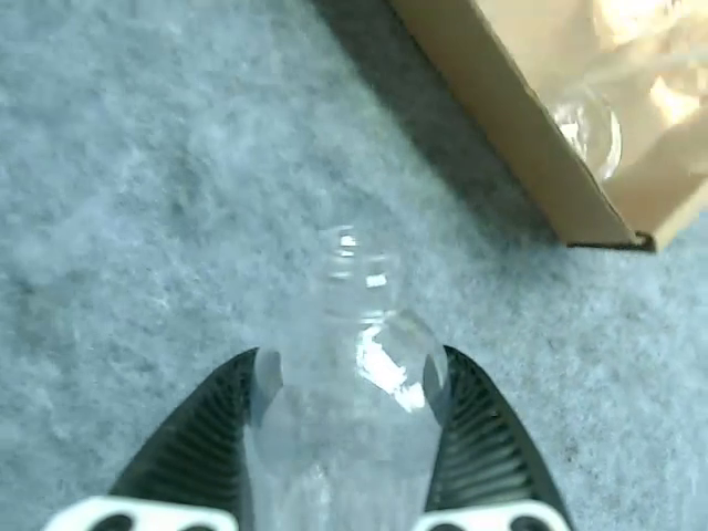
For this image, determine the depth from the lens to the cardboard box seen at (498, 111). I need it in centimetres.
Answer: 15.9 centimetres
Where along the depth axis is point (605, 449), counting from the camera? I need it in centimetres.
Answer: 19.3 centimetres
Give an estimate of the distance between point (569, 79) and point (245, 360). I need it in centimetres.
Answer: 15.2 centimetres
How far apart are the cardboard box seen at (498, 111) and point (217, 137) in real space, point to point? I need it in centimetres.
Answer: 8.9 centimetres
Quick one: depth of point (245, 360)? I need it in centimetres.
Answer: 11.7 centimetres
